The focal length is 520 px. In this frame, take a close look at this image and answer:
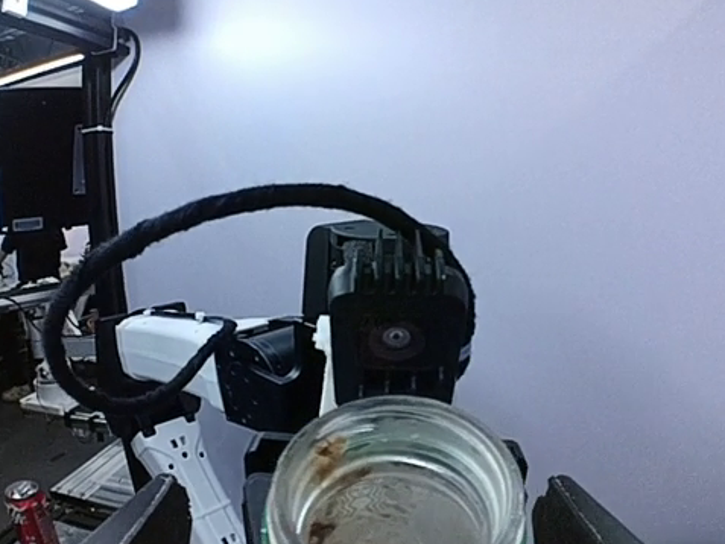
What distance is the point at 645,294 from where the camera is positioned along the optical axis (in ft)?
1.711

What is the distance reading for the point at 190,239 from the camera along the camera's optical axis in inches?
23.63

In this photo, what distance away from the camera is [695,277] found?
509 mm

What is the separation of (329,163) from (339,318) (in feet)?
1.448

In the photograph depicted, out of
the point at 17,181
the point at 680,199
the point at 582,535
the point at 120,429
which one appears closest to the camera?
the point at 582,535

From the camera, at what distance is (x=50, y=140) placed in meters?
0.666

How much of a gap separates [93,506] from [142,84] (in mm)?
702

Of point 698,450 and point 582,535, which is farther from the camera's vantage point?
point 698,450

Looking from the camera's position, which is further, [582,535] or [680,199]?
[680,199]

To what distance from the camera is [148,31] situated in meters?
0.566

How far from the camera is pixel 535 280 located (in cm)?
54.0

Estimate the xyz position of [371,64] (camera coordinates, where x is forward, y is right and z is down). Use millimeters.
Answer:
(531, 10, -223)

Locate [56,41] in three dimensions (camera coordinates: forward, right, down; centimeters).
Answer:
(48.6, -35.2, -25.9)

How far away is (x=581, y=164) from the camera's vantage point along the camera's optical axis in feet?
1.679

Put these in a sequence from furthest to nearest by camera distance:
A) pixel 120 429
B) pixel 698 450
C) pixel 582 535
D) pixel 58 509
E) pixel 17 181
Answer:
pixel 58 509, pixel 17 181, pixel 698 450, pixel 120 429, pixel 582 535

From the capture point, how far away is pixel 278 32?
21.30 inches

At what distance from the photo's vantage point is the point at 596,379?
1.786 feet

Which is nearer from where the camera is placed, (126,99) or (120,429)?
(120,429)

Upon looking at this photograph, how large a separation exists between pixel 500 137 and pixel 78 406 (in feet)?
3.682

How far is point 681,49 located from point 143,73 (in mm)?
640

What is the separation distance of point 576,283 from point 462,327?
17.57 inches

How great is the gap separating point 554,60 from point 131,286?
1.885 ft

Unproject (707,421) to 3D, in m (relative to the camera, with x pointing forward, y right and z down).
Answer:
(0.528, 0.423, 0.190)
